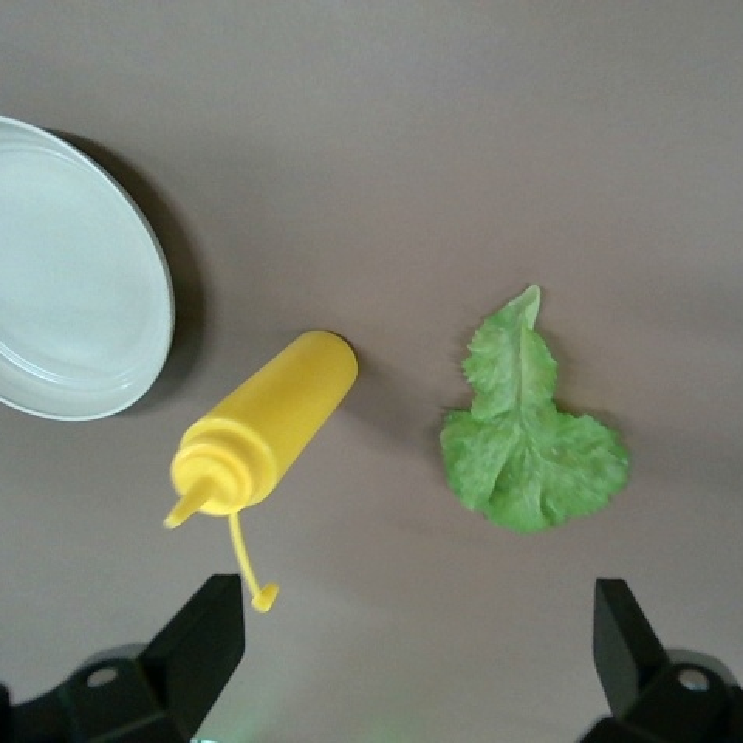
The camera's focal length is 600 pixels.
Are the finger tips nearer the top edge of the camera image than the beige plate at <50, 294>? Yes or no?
No
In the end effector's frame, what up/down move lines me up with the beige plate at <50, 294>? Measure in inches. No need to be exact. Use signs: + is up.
3
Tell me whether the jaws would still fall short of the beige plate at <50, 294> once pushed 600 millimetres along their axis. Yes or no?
No
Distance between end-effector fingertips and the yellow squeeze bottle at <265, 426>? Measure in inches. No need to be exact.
6
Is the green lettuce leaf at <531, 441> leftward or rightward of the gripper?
right
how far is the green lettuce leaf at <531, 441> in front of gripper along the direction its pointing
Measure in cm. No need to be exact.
22
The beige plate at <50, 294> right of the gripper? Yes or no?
No
